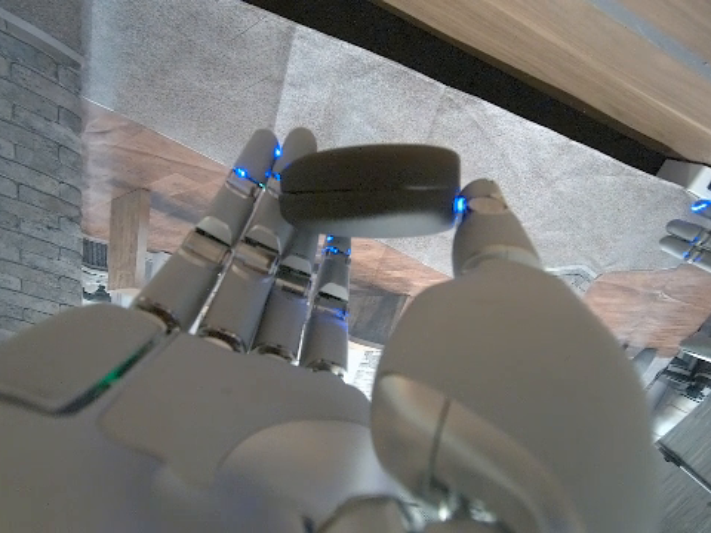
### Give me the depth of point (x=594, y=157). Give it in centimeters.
The estimated depth of point (x=594, y=157) from the camera is 58.2cm.

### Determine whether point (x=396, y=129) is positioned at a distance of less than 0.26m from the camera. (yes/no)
no

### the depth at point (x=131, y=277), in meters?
Along the camera's viewing axis, point (x=131, y=277) is 0.499m out.

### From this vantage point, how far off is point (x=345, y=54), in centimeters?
The range from the camera to point (x=345, y=54) is 44.4cm.

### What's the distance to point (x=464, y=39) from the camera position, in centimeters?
The depth of point (x=464, y=39) is 47.9cm.

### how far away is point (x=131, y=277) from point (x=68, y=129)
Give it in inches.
Straight-line distance, point (x=68, y=129) to point (x=131, y=277): 8.0in.

